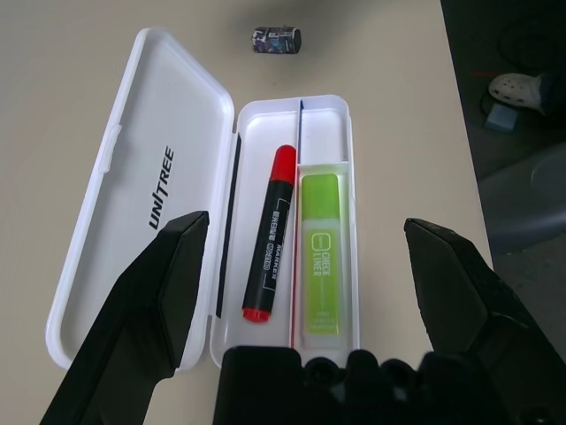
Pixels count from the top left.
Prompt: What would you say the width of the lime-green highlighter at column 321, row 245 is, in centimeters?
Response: about 2.4 cm

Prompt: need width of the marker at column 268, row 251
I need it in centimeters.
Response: about 1.7 cm

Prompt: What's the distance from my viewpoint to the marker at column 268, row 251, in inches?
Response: about 8.8 in

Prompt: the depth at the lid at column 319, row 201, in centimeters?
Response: about 23.6 cm

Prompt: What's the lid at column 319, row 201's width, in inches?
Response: about 1.0 in

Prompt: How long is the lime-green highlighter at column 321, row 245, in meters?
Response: about 0.114 m

